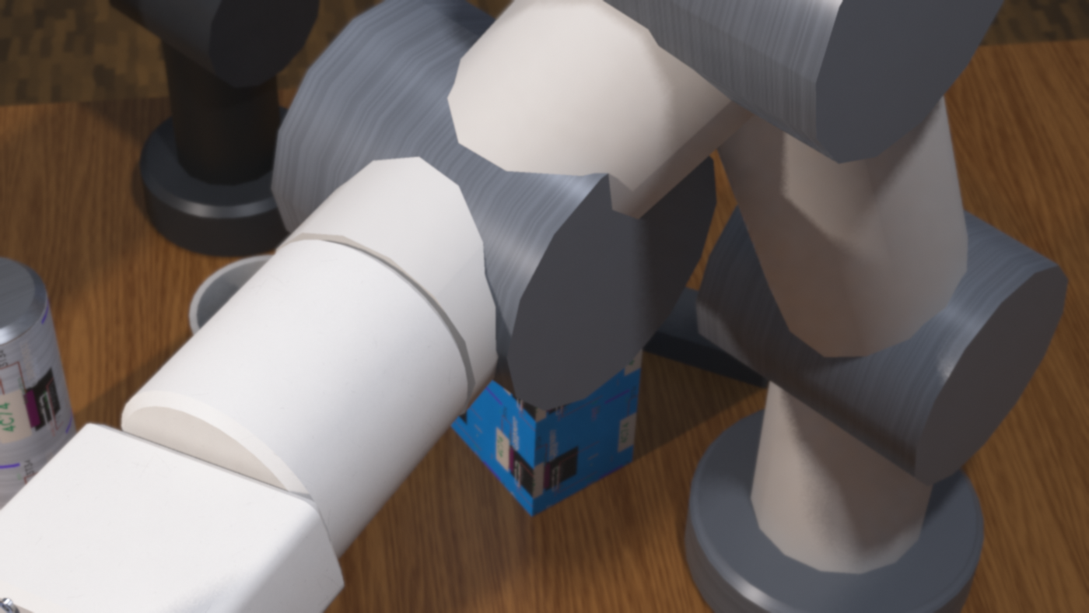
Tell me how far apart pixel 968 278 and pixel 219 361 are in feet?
0.987

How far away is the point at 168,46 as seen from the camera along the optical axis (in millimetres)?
944

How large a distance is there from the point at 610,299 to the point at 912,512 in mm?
254

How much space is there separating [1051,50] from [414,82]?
0.637 metres

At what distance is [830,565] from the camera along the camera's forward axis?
2.735 feet

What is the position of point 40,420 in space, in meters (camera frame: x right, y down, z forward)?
(-0.210, 0.047, 0.826)

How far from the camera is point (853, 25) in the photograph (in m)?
0.500

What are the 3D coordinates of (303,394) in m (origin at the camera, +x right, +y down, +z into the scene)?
(-0.065, 0.024, 0.539)

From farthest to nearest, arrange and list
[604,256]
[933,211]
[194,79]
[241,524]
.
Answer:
[194,79], [933,211], [604,256], [241,524]

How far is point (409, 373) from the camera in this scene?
56.1cm

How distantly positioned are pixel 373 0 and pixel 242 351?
207.7 centimetres

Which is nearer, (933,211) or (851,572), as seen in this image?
(933,211)

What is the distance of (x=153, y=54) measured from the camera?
2487mm

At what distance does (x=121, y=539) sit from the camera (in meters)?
0.524

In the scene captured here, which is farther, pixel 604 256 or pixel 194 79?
pixel 194 79

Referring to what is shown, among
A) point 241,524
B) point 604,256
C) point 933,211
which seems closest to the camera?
point 241,524

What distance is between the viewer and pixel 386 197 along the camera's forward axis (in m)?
0.587

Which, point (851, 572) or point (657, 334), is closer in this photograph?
point (851, 572)

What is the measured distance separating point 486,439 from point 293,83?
1612 mm

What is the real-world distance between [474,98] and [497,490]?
0.348 metres

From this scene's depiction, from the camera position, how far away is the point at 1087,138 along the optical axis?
109.3cm

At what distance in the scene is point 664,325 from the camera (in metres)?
0.959

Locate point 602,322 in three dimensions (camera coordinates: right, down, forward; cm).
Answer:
(1.8, 0.5, 62.5)
